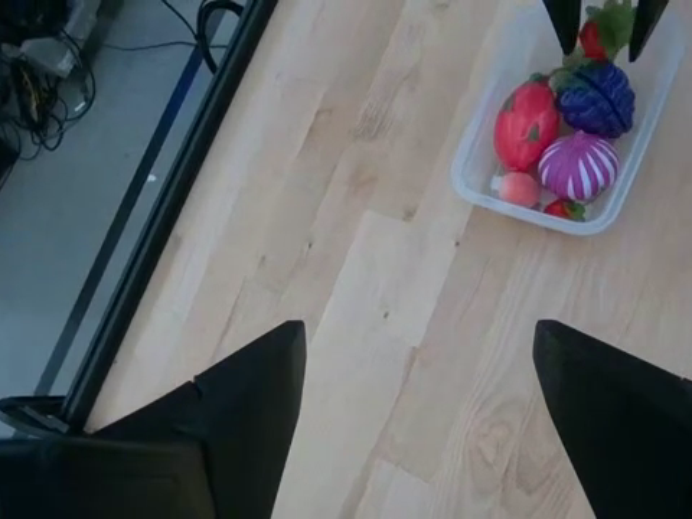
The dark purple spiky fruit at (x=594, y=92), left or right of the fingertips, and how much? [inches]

Around 5.5 in right.

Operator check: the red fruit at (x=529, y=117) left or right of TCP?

My answer: right.

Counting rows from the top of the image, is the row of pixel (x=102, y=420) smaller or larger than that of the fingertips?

The row number is larger for pixel (x=102, y=420).

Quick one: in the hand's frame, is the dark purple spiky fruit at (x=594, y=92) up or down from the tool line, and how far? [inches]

You'd move 2.2 in up.

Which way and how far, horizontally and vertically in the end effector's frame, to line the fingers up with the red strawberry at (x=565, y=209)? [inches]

It's 4.9 in right and 0.9 in down.

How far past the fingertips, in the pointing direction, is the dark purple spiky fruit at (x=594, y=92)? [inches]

9.9 in.

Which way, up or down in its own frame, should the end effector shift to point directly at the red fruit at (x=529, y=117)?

Move up.

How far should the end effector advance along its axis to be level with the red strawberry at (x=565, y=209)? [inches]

Looks like 9.3 in.

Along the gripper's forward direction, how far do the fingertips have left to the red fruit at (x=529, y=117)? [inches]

Approx. 10.5 in.

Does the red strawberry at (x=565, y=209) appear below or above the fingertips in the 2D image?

In the 2D image, the red strawberry at (x=565, y=209) is above the fingertips.

